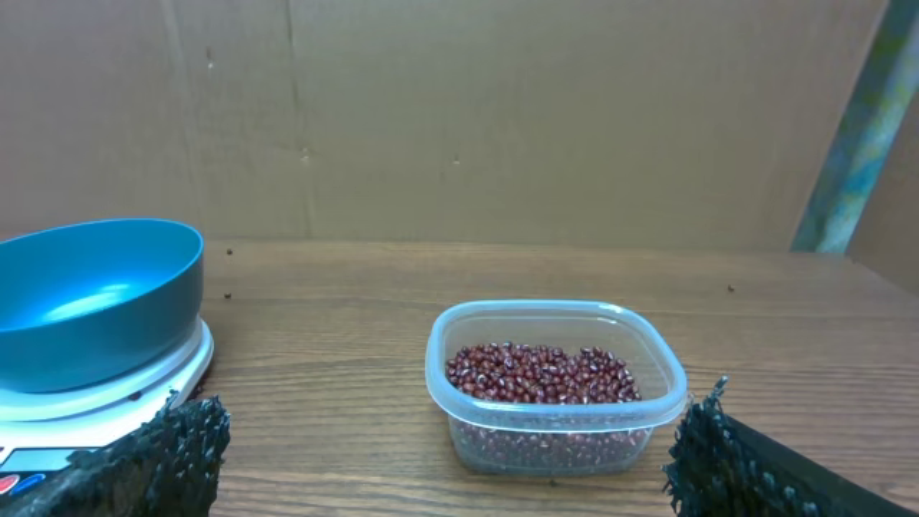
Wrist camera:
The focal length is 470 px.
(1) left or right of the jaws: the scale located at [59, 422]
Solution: Left
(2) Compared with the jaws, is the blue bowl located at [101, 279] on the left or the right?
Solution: Left
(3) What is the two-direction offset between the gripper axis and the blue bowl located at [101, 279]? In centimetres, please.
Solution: 30.6 cm to the left; 11.1 cm down
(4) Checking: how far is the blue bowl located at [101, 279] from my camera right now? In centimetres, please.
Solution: 39.6 cm
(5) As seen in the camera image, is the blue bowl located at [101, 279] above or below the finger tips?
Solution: Above
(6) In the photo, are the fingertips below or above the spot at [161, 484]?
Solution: Above
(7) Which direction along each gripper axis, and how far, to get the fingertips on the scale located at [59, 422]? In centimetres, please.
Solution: 25.5 cm to the left; 14.9 cm down; 15.2 cm forward
